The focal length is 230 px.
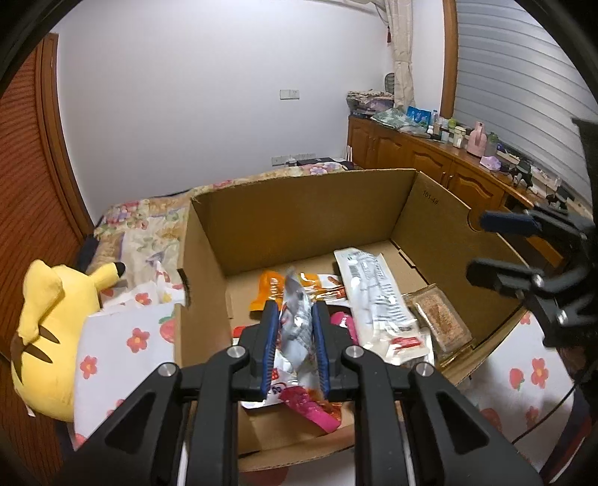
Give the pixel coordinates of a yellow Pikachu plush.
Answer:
(49, 329)

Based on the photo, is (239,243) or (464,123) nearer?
(239,243)

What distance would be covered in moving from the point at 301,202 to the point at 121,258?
2.551 ft

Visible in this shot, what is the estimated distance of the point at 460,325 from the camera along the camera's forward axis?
0.703ft

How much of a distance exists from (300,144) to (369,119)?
657 millimetres

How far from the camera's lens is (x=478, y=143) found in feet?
3.334

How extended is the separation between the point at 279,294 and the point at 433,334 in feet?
0.611

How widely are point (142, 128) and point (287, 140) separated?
1.241m

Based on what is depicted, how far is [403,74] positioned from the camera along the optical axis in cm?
134.7

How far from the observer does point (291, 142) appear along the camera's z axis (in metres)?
1.883

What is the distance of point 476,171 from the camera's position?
3.072 ft

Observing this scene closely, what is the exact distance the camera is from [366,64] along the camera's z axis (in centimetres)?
156.3

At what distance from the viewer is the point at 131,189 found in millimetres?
1529

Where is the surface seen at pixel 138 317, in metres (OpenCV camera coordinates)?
(-0.212, 0.092, 0.241)

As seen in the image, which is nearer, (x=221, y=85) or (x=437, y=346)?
(x=437, y=346)

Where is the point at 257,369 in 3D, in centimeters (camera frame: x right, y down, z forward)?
(-1.4, 4.3, 7.2)

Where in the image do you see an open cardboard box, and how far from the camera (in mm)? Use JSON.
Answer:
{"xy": [299, 209], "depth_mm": 271}

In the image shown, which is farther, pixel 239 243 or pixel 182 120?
pixel 182 120

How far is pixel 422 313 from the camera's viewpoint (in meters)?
0.233

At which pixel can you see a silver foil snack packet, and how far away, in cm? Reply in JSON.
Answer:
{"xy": [296, 318], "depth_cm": 11.2}

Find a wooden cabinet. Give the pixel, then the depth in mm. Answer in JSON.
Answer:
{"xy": [429, 157], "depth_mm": 1228}
